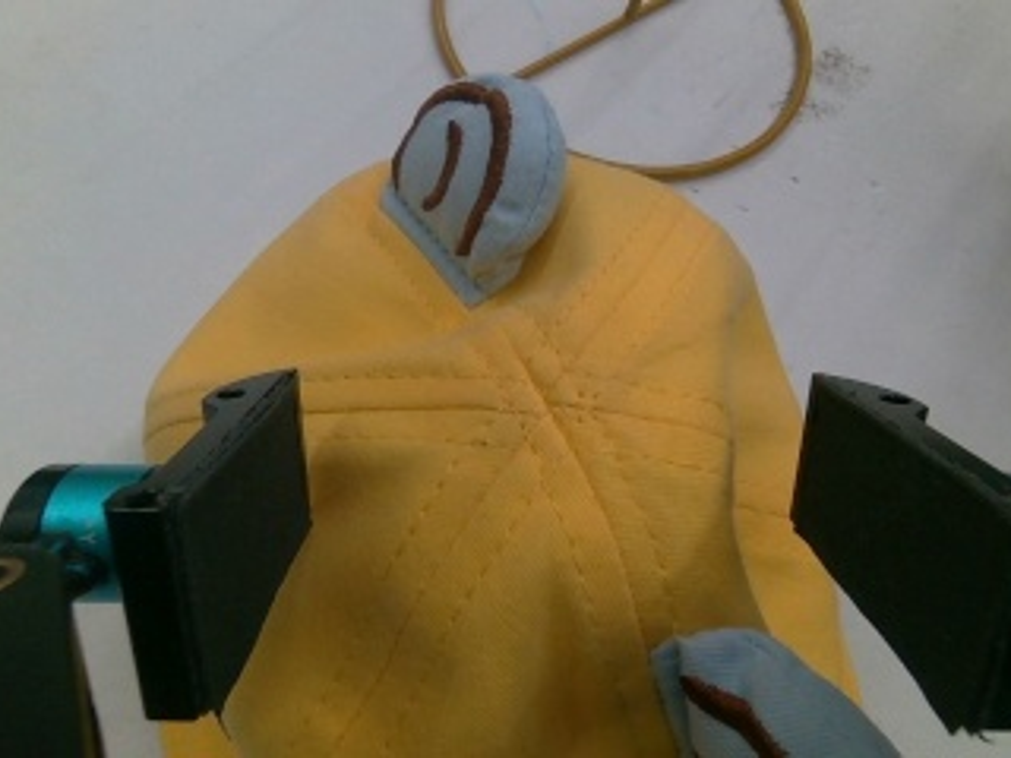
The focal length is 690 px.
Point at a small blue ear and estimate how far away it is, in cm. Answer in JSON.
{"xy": [472, 197], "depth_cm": 10.9}
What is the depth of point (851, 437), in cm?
8.9
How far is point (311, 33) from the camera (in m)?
0.267
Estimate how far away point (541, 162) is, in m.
0.105
